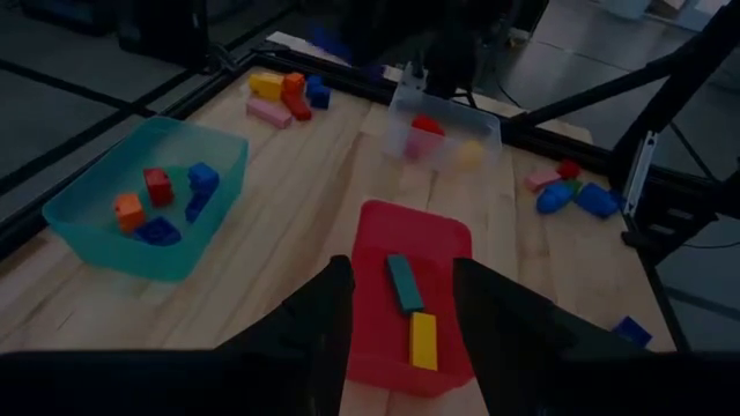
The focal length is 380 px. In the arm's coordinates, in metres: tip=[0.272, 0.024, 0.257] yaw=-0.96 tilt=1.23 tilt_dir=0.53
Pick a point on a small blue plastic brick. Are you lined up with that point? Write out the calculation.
Small blue plastic brick: pixel (157, 232)
Where the gripper would land if it went straight down: below the image
Offset right in the image: about -0.189 m
Offset up in the image: about 0.210 m
Image right, in the arm's axes = (cos(yaw), sin(yaw)) = (cos(-0.96), sin(-0.96)) = (0.574, -0.819)
Image up, in the arm's axes = (-sin(yaw), cos(yaw)) = (0.819, 0.574)
Move = offset right * image right + offset up * image up = -0.189 * (0.574, -0.819) + 0.210 * (0.819, 0.574) = (0.064, 0.275) m
New position = tip + move = (0.272, 0.024) + (0.064, 0.275) = (0.336, 0.299) m
Distance to move = sqrt(0.064^2 + 0.275^2) = 0.282 m
Lined up (within 0.02 m)? 0.282 >= 0.02, so no
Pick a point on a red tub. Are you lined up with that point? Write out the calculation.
Red tub: pixel (399, 230)
Where the gripper would land if it went straight down: below the image
Offset right in the image: about 0.069 m
Offset up in the image: about 0.254 m
Image right, in the arm's axes = (cos(yaw), sin(yaw)) = (cos(-0.96), sin(-0.96)) = (0.574, -0.819)
Image up, in the arm's axes = (-sin(yaw), cos(yaw)) = (0.819, 0.574)
Move = offset right * image right + offset up * image up = 0.069 * (0.574, -0.819) + 0.254 * (0.819, 0.574) = (0.248, 0.089) m
New position = tip + move = (0.272, 0.024) + (0.248, 0.089) = (0.520, 0.113) m
Distance to move = sqrt(0.248^2 + 0.089^2) = 0.263 m
Lined up (within 0.02 m)? 0.263 >= 0.02, so no
